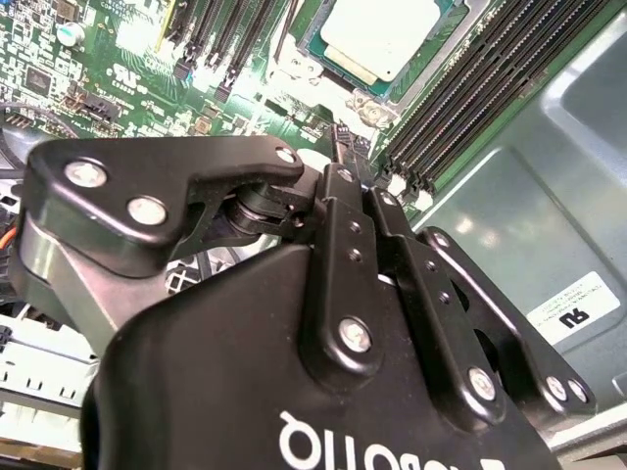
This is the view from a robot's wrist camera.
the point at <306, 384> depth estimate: 6 cm
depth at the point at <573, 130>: 17 cm
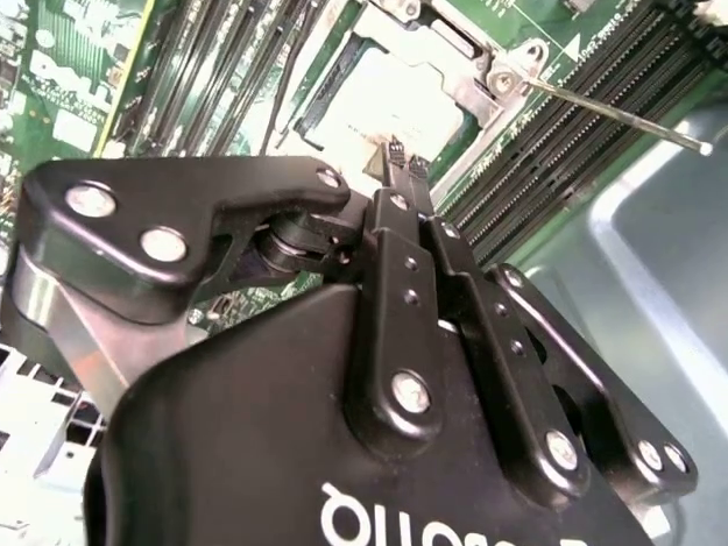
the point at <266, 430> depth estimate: 6 cm
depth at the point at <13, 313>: 8 cm
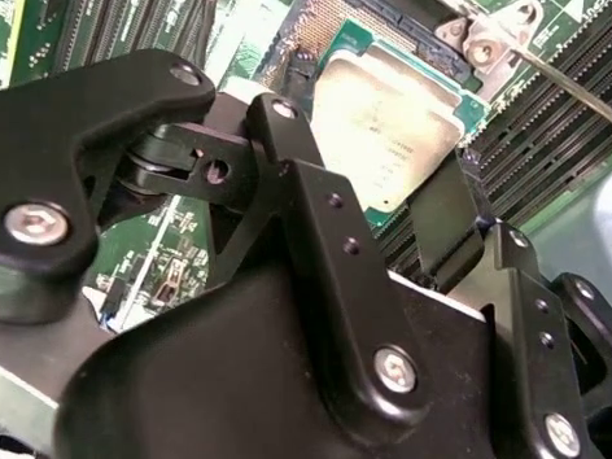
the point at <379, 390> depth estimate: 6 cm
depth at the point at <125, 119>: 9 cm
